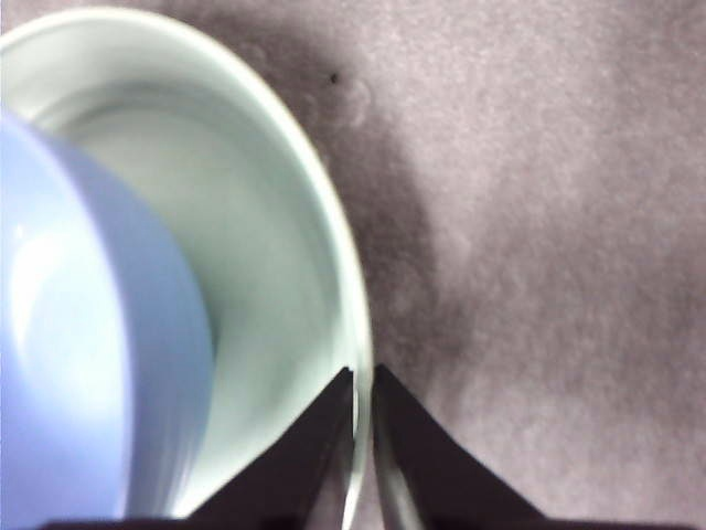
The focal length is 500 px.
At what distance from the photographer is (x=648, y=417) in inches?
4.71

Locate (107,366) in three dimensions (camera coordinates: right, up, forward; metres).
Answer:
(-0.086, -0.035, 0.170)

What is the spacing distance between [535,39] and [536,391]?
0.092 m

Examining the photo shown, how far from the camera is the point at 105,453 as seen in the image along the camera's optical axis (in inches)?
6.47

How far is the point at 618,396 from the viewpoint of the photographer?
12.2cm

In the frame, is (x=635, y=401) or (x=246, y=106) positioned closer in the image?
(x=635, y=401)

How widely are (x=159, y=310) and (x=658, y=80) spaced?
0.437ft

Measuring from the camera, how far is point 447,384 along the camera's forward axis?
0.447ft

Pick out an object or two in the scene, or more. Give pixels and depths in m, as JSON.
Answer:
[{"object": "blue bowl", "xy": [67, 331], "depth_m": 0.173}, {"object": "green plate", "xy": [275, 253], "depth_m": 0.154}]

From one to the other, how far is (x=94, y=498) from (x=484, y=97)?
17.1cm

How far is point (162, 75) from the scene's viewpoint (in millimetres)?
158

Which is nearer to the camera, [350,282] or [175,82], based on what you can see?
[350,282]

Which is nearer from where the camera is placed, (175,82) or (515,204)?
(515,204)

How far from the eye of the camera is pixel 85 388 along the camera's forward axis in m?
0.171

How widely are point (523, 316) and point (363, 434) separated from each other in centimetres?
5.1

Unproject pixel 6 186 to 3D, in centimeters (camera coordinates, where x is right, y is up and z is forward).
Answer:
(-10.9, 2.4, 15.3)

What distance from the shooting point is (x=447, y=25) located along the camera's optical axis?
140 mm

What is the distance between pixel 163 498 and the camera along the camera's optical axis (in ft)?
0.365
